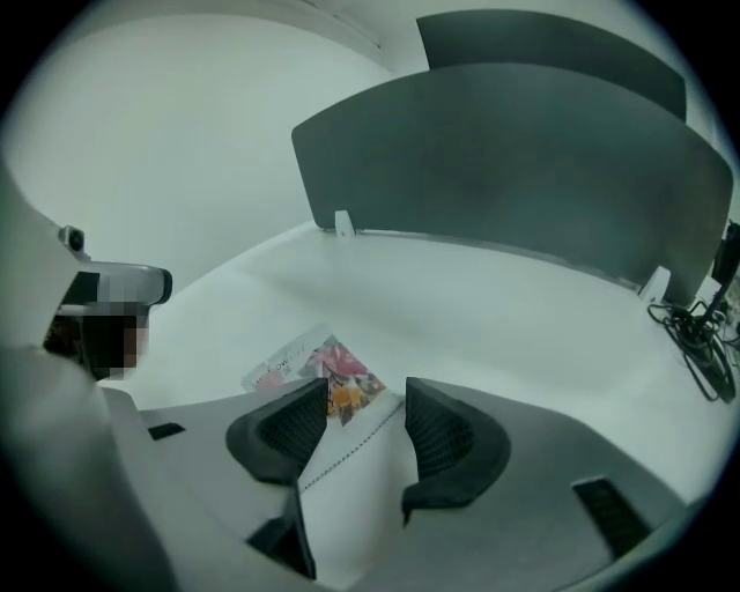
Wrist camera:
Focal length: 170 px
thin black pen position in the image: Not in view.
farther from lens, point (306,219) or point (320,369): point (306,219)
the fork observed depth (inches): Not in this picture.
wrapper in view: Yes.
